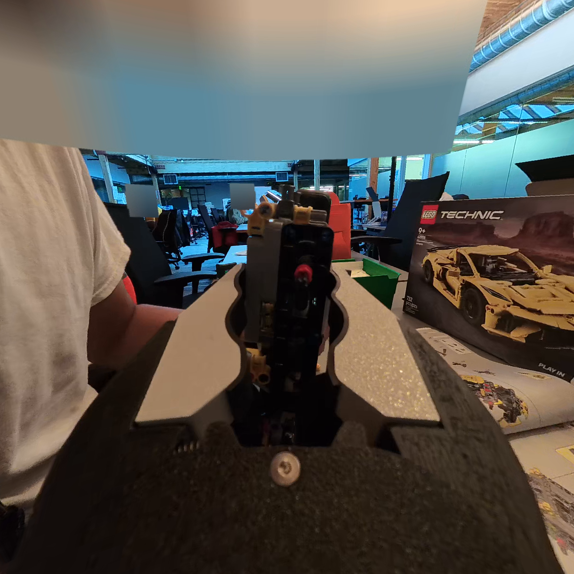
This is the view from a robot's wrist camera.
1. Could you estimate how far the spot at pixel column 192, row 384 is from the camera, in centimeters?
About 7.0 centimeters.
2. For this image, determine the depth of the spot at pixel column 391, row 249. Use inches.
It's roughly 49.3 inches from the lens.
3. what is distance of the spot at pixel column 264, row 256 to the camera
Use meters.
0.120 meters or so.
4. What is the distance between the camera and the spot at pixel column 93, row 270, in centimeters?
27.5 centimeters or so.
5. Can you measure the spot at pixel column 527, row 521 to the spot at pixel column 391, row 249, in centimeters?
Approximately 131.5 centimeters.
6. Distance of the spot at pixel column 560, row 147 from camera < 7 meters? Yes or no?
Yes
